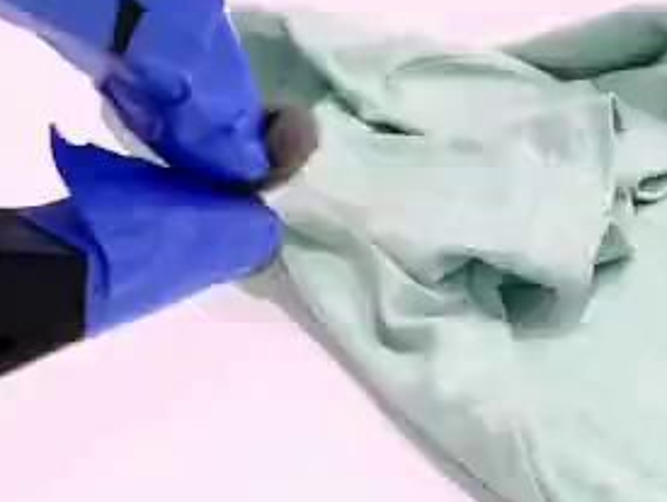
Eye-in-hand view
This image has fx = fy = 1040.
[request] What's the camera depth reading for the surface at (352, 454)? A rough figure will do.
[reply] approx. 0.18 m
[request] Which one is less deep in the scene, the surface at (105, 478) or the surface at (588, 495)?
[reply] the surface at (588, 495)
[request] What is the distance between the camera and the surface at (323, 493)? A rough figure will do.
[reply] approx. 0.17 m
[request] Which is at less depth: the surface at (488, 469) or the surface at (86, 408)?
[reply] the surface at (488, 469)
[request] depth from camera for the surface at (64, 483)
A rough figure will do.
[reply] approx. 0.18 m
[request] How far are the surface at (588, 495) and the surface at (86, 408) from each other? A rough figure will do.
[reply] approx. 0.10 m
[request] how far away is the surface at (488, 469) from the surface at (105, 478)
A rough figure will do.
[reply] approx. 0.07 m
